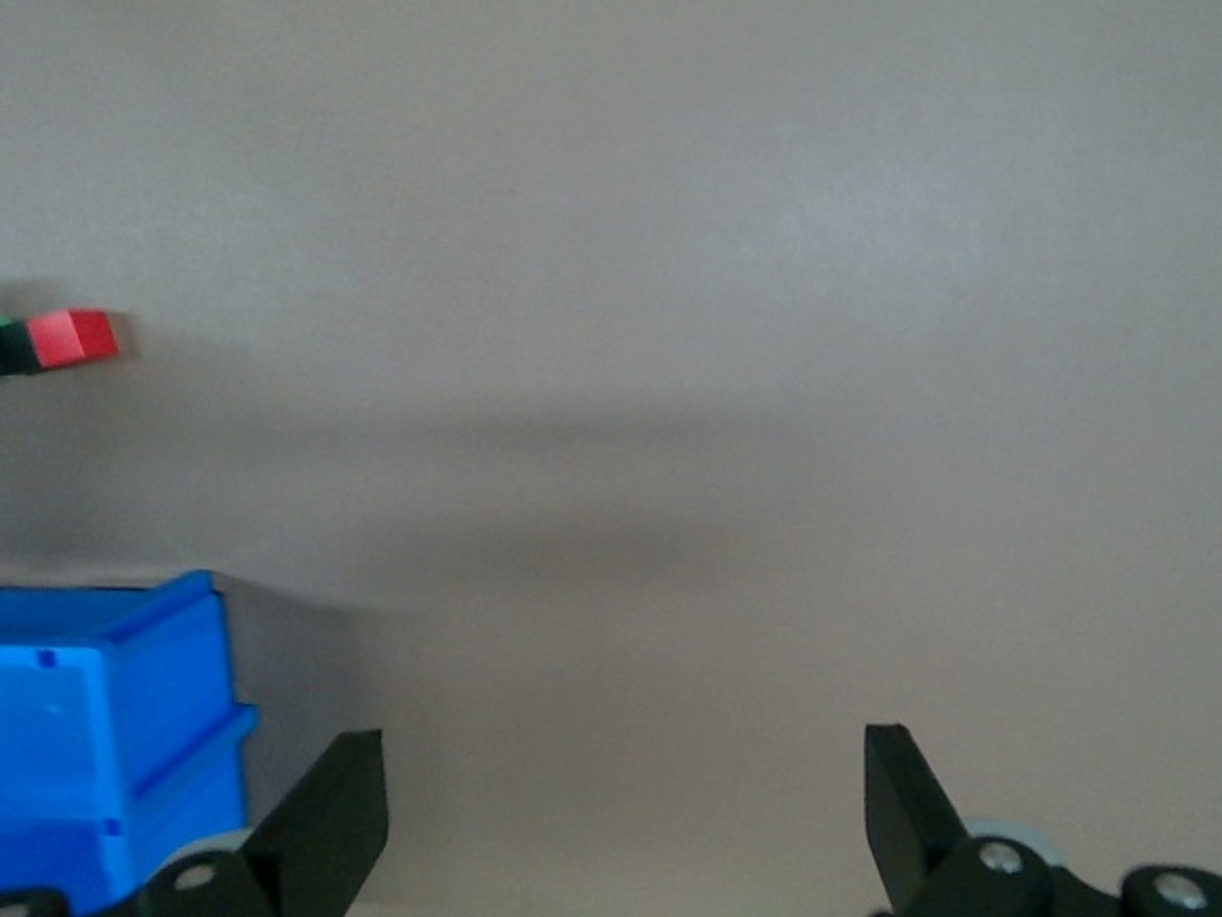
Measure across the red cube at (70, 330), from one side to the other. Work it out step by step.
Actual span ≈ 3.5 cm
Edges: (67, 311), (77, 360)
Span in pixels = sqrt((77 - 67)^2 + (360 - 311)^2) = 50 px
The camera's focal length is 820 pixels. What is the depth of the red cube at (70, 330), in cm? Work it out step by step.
Depth = focal length * actual span / span in pixels = 820 * 3.5 / 50 = 57.4 cm
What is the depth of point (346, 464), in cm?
62.6
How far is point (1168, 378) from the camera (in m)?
0.56
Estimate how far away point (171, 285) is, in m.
0.61
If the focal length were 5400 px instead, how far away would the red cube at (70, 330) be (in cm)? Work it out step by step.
Depth = focal length * actual span / span in pixels = 5400 * 3.5 / 50 = 378.0 cm
